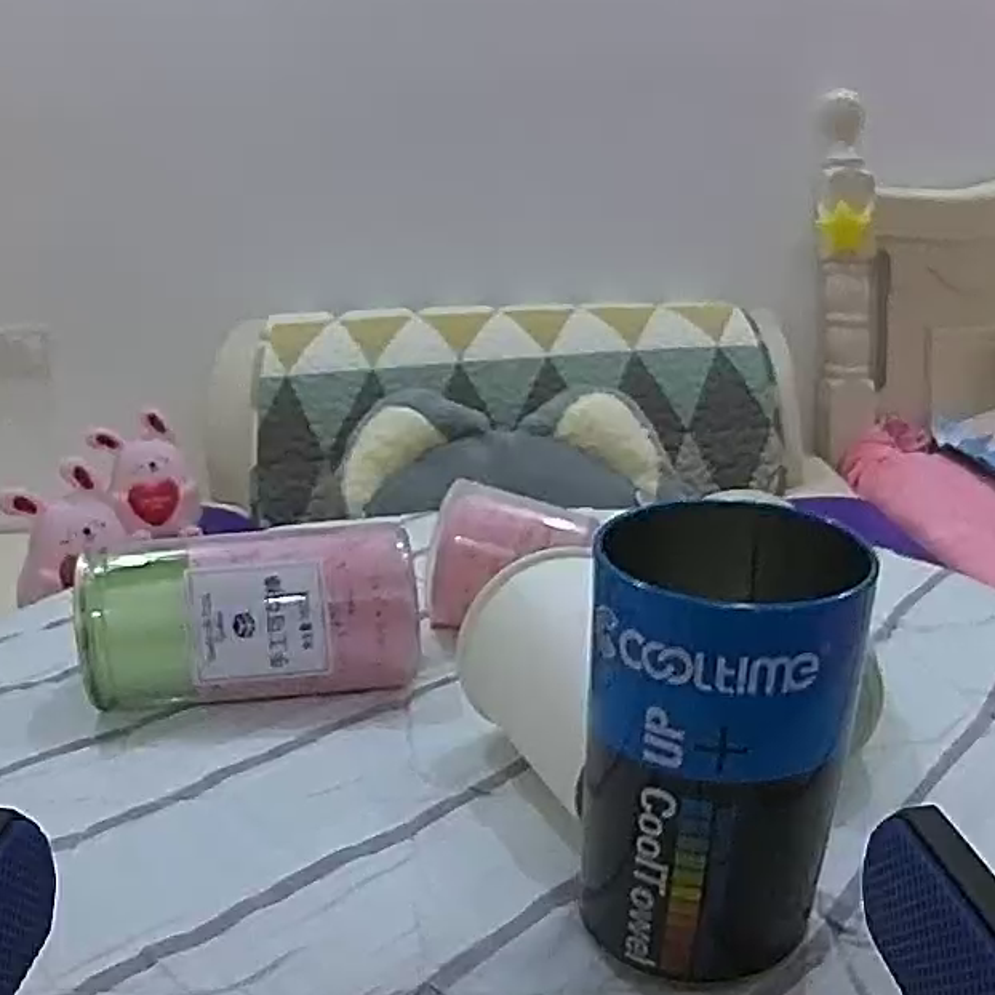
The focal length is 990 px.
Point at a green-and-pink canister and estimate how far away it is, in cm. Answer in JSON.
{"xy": [291, 608], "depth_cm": 36.7}
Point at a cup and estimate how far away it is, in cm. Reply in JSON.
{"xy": [727, 615], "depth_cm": 18.9}
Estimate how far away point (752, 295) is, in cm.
132.5
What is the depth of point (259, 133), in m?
1.295
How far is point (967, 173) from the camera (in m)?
1.244
